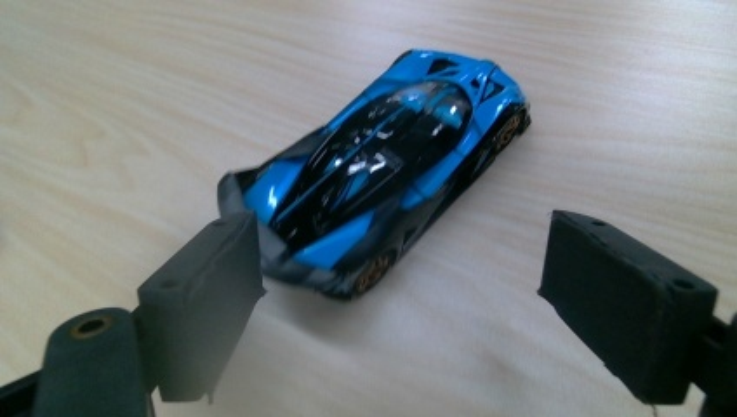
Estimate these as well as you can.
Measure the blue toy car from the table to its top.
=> 37 mm
